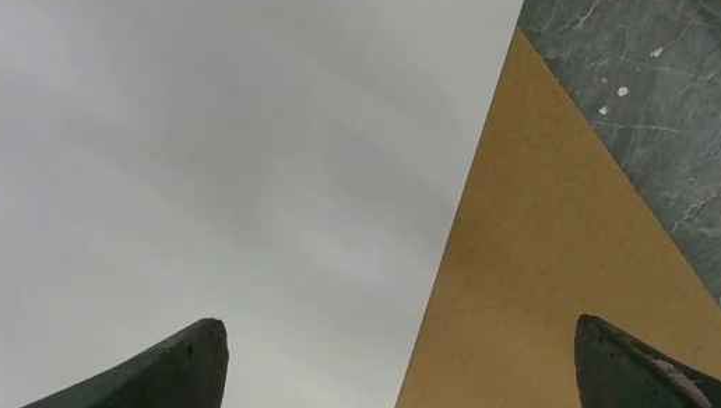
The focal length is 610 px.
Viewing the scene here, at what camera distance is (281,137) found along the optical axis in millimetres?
193

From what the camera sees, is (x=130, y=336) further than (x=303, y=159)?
Yes

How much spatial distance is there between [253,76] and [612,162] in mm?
111

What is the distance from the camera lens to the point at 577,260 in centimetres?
19.3

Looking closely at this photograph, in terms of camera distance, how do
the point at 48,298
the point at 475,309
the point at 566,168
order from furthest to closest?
the point at 48,298 → the point at 475,309 → the point at 566,168

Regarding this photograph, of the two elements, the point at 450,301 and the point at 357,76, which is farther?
the point at 450,301

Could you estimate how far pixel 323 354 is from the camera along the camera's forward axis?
22.2cm

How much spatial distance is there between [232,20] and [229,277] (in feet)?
0.282

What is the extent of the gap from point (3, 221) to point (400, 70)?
0.150 meters

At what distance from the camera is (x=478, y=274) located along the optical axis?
20.0cm

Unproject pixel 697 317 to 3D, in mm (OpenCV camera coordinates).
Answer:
(114, 38, 194)

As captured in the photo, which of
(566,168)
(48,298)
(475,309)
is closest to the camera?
(566,168)

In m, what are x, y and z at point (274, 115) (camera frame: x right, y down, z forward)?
(-0.026, -0.027, 0.191)

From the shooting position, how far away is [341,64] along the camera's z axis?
18.2 centimetres

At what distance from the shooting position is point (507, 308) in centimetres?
20.3

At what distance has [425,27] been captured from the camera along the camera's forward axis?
174 millimetres

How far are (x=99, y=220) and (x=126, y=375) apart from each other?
0.122 metres

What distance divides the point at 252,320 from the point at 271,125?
0.074m

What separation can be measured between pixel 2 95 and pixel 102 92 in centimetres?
3.4

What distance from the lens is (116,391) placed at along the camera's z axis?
0.315 feet

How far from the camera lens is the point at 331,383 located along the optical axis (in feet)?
0.744

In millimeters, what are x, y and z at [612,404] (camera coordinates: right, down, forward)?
(50, 40, 113)
